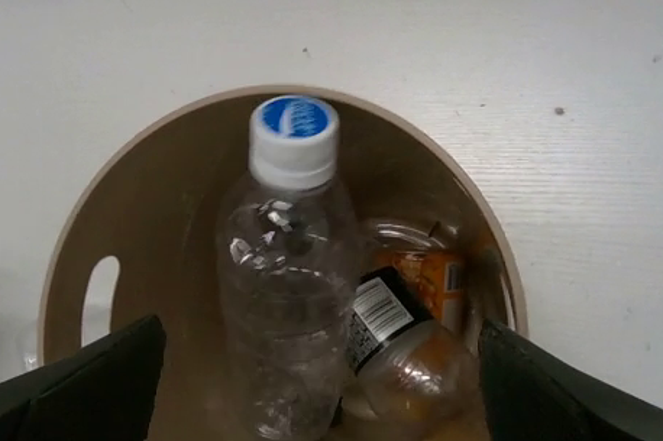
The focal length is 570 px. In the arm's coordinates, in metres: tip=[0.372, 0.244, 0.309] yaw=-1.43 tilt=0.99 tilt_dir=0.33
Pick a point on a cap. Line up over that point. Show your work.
Cap: at (293, 129)
Going straight down, the gripper lands at: (418, 321)
Offset right in the image ≈ -0.023 m
Offset up in the image ≈ 0.068 m
Image right, in the arm's axes = (cos(yaw), sin(yaw)) = (cos(-1.43), sin(-1.43)) = (0.140, -0.990)
Image up, in the arm's axes = (-sin(yaw), cos(yaw)) = (0.990, 0.140)
Move = offset right × image right + offset up × image up = -0.023 × (0.140, -0.990) + 0.068 × (0.990, 0.140) = (0.064, 0.032) m
Target = tip + move = (0.372, 0.244) + (0.064, 0.032) = (0.436, 0.276) m
Distance to move = √(0.064² + 0.032²) = 0.072 m
Lined up before the move (within 0.02 m)? 0.072 ≥ 0.02, so no
